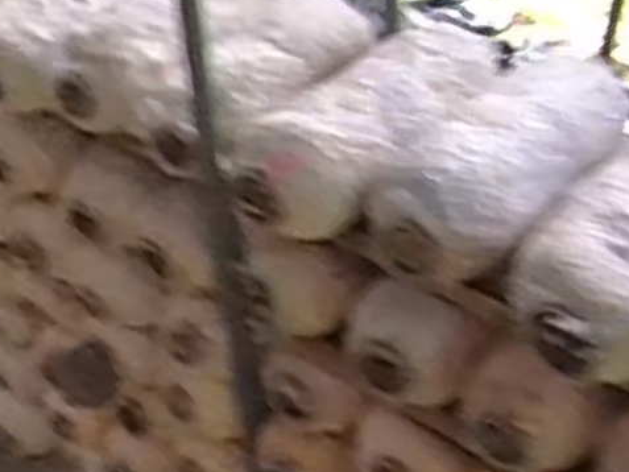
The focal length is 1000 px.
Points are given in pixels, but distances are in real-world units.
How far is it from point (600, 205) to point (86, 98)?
61.0 centimetres

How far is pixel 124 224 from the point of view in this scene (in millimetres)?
1201

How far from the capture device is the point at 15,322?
5.236 feet

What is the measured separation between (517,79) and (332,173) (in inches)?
8.88

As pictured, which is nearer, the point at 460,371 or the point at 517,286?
the point at 517,286

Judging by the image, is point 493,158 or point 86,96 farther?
point 86,96

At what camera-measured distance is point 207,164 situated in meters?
1.06

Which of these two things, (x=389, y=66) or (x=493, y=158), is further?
(x=389, y=66)

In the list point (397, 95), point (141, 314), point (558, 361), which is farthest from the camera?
point (141, 314)

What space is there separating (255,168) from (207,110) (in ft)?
0.26

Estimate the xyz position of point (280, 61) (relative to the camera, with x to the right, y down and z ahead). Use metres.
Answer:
(-0.037, -0.193, 1.111)

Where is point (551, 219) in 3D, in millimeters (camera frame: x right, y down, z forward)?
(209, -15, 868)

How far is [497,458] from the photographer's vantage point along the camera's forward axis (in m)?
0.95

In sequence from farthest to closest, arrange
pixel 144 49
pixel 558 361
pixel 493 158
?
pixel 144 49
pixel 493 158
pixel 558 361

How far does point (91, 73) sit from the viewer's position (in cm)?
115.8

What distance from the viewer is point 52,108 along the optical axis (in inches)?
49.52

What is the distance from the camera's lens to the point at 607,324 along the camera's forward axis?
0.80m

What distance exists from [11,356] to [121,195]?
0.57 m

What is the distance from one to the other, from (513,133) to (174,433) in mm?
667

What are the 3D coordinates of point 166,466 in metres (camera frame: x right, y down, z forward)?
(-0.211, 0.331, 1.457)

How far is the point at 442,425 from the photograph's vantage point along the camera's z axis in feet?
3.33

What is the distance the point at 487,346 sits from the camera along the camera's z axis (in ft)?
3.25

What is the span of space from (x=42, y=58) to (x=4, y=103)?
91 millimetres
